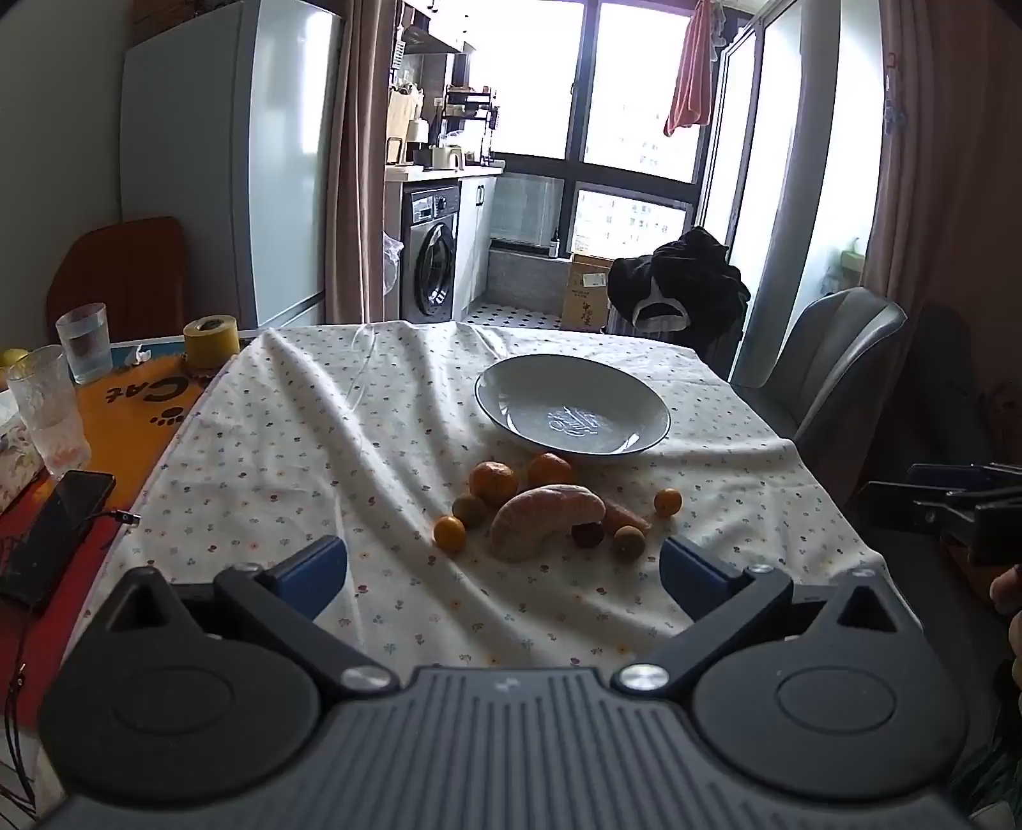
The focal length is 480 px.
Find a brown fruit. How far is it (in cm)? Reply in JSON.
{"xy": [470, 508], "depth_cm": 37.1}
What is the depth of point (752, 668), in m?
0.056
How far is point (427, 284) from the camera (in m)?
2.061
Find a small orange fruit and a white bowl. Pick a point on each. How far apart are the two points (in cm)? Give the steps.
Small orange fruit: pixel (495, 482), depth ≈ 38.3 cm
White bowl: pixel (559, 401), depth ≈ 55.0 cm
Difference in the image plane ≈ 10.3 cm
Depth difference = 55.0 − 38.3 = 16.7 cm
Distance = √(difference in the image plane² + depth difference²) = √(10.3² + 16.7²) = 19.6 cm
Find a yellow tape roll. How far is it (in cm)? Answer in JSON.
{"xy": [211, 338], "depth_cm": 54.1}
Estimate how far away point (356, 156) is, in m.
1.172
